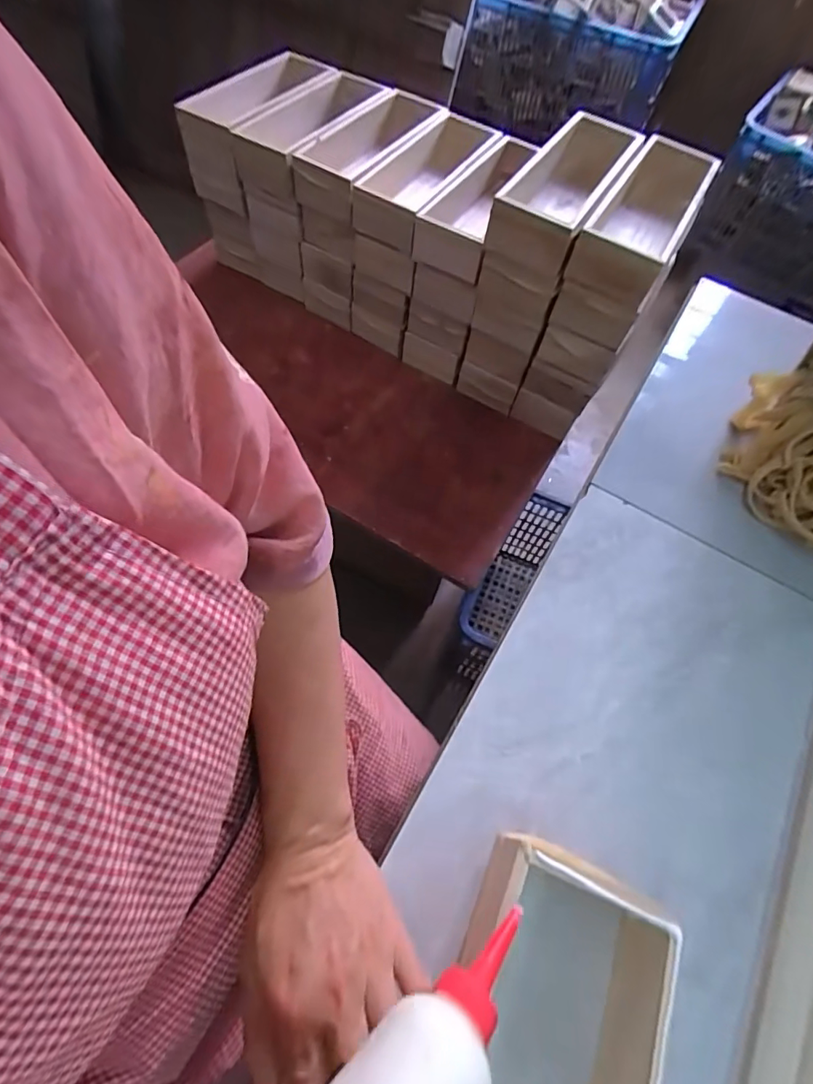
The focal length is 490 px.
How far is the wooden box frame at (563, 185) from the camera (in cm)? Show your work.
Opposite edges: (601, 119), (510, 261)
Actual size ≈ 22.5 cm
Size in pixels = sqrt((601 - 510)^2 + (261 - 119)^2) = 169 px
Distance from the camera = focal length * actual size / size in pixels = 490 * 22.5 / 169 = 65.2 cm
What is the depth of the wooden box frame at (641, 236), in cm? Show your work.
Opposite edges: (681, 144), (604, 294)
Actual size ≈ 22.0 cm
Size in pixels = sqrt((681 - 604)^2 + (294 - 144)^2) = 169 px
Distance from the camera = focal length * actual size / size in pixels = 490 * 22.0 / 169 = 63.8 cm
